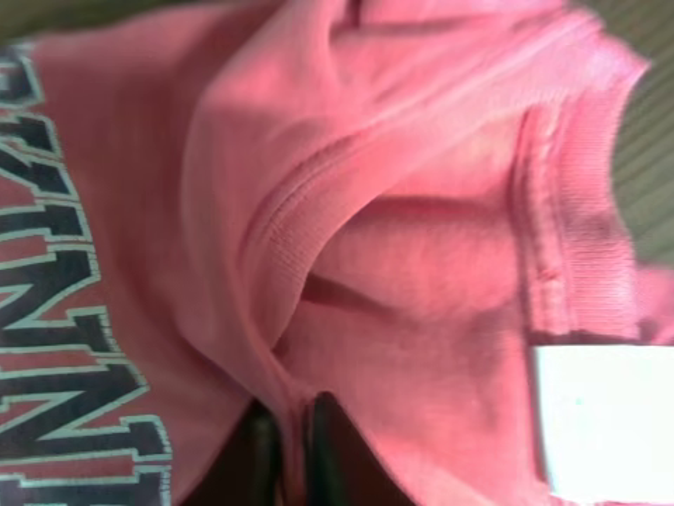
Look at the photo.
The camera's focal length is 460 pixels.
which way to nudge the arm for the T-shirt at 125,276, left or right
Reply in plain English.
Measured against the claw, the T-shirt at 125,276 lies left.
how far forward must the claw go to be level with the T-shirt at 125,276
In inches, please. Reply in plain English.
Looking down the gripper's axis, the fingertips are behind the T-shirt at 125,276 by 1.7 inches.
